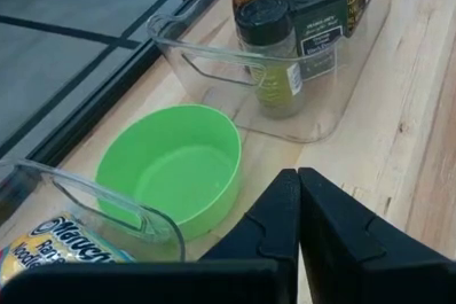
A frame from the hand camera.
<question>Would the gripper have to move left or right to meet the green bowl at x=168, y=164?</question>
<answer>left</answer>
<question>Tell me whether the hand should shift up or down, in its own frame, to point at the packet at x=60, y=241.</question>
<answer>down</answer>
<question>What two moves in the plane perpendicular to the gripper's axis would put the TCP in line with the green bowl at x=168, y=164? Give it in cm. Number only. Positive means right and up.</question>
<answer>-10.2, -10.3</answer>
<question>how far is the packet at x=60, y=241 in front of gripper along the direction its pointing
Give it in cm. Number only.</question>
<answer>7.6</answer>
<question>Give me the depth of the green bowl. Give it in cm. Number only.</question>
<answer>34.3</answer>
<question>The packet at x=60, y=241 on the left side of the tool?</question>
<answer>Yes</answer>
